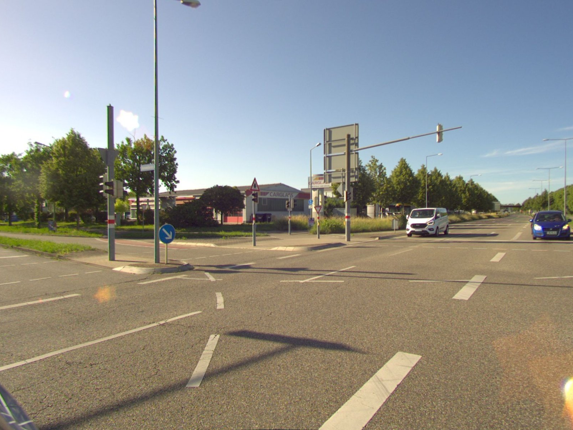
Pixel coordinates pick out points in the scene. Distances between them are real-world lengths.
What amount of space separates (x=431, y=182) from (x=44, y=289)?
226 ft

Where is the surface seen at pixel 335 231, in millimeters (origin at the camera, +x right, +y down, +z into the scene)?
(4467, 1484, 32557)

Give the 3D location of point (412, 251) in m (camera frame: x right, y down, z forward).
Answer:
(5.44, 1.51, 15.56)

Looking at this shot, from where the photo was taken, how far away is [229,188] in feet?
131

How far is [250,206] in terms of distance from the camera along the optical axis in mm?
47739

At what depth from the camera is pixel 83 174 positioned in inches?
1312

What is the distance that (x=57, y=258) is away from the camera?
46.4 feet

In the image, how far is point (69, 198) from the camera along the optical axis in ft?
108

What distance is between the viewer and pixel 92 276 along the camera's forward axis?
390 inches

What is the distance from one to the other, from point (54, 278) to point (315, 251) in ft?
33.4

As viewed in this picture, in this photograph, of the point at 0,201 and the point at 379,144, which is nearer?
the point at 379,144

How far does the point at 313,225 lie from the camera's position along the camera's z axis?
37731 millimetres

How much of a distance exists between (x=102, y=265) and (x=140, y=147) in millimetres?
33080

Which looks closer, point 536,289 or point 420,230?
point 536,289

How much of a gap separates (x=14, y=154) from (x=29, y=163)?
12.8m

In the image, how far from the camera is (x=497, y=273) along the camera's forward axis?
363 inches

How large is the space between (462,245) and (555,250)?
13.0 feet

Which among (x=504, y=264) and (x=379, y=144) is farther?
(x=379, y=144)

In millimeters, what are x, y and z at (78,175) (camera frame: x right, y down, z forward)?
(-20160, -3699, 34229)

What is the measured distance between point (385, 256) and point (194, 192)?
50.0 m

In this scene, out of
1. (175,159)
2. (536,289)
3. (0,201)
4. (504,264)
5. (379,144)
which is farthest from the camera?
(0,201)

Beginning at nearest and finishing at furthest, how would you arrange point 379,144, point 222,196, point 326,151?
point 379,144 → point 326,151 → point 222,196

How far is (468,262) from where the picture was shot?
1140 cm
